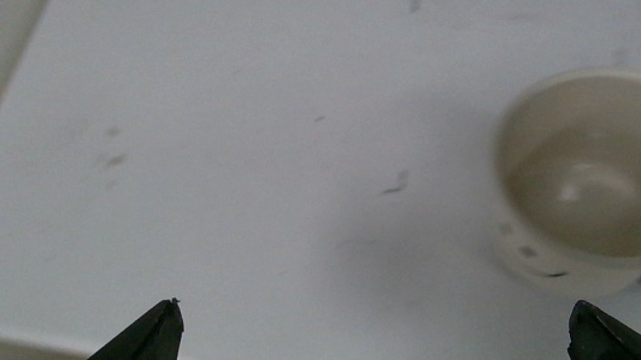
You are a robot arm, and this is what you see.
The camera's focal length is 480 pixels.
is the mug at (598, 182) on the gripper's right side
yes
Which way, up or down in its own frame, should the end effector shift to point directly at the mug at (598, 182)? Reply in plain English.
For pointing at the mug at (598, 182), the required vertical shift in the gripper frame is down.
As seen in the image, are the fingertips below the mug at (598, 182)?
Yes.
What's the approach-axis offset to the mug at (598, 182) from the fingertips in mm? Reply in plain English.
In the pointing direction, the distance still to close between the jaws and the mug at (598, 182) is 154 mm.
